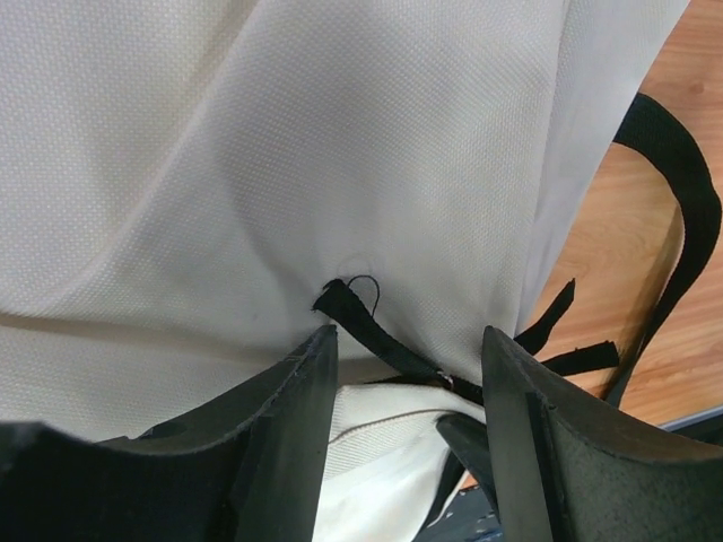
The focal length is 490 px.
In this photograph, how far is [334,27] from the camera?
102 millimetres

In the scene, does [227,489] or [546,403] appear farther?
[546,403]

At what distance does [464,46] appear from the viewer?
107 millimetres

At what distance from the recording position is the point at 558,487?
68 millimetres

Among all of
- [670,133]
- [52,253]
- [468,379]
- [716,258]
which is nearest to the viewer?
[52,253]

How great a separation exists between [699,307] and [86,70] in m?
0.352

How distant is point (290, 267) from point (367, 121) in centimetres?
4.2

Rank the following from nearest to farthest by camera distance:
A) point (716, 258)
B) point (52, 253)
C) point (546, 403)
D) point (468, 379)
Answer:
point (546, 403) < point (52, 253) < point (468, 379) < point (716, 258)

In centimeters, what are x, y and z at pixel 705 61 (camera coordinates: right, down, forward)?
(15.8, -9.7, 20.7)

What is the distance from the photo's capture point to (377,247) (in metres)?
0.132

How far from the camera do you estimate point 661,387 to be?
34.1 cm

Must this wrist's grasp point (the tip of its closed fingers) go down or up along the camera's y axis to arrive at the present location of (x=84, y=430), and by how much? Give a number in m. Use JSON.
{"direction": "down", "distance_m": 0.020}

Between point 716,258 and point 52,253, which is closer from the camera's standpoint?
point 52,253

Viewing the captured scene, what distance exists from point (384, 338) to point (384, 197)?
0.142ft

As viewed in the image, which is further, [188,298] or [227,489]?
[188,298]

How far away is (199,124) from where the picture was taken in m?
0.107

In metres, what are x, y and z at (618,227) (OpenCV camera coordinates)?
(0.136, -0.023, 0.245)

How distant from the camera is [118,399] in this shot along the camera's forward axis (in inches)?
4.96

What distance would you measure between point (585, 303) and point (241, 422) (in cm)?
24.1

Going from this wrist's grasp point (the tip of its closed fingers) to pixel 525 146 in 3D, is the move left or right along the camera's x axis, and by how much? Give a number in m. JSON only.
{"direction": "right", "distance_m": 0.027}

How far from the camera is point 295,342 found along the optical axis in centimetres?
14.2

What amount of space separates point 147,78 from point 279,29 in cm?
2.9

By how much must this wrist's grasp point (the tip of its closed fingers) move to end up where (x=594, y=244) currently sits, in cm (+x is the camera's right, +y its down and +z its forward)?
(10.9, -3.3, 9.8)

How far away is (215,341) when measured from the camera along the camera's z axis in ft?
0.439

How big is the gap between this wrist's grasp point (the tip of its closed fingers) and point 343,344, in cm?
2.0

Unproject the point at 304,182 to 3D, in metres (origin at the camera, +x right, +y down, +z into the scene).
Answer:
(-0.013, -0.021, 0.119)
